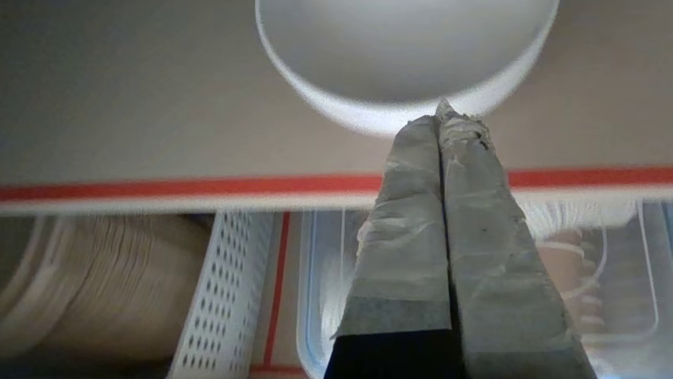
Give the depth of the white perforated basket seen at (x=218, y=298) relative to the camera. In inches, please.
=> It's about 20.2 in away.
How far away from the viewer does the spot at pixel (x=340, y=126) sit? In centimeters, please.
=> It's about 24.8 cm away.
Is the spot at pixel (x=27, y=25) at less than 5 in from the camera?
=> nope
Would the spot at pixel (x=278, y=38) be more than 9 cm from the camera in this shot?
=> yep
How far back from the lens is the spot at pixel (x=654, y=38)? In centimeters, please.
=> Its depth is about 22.7 cm.
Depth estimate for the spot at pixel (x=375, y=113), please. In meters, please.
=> 0.186 m, roughly.
